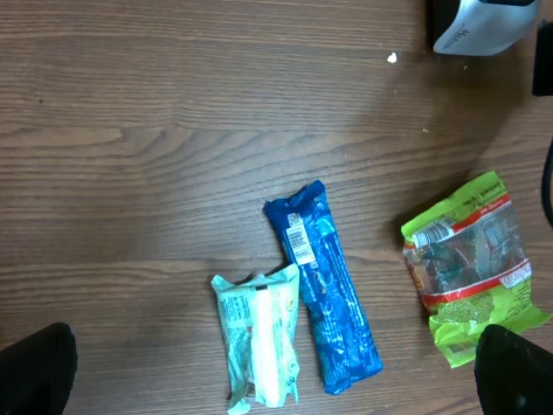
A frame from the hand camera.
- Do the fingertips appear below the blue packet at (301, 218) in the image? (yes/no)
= yes
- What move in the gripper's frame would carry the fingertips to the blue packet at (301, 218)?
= right by 29 mm / down by 88 mm / forward by 243 mm
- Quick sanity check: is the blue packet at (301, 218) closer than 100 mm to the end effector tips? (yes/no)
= no
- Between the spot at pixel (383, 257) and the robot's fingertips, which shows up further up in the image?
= the spot at pixel (383, 257)
